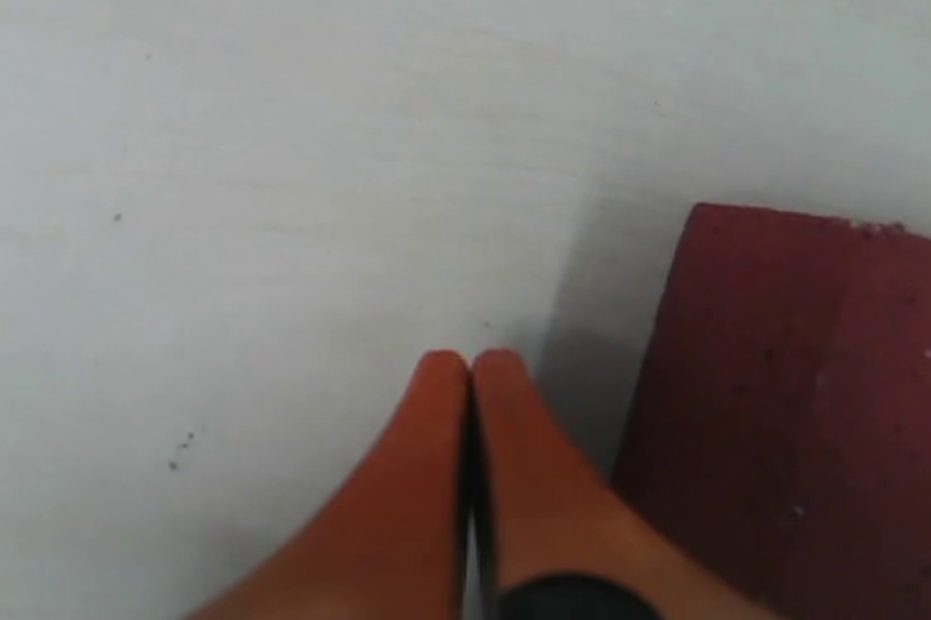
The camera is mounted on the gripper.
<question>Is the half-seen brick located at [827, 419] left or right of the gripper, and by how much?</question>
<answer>46 millimetres to the right</answer>
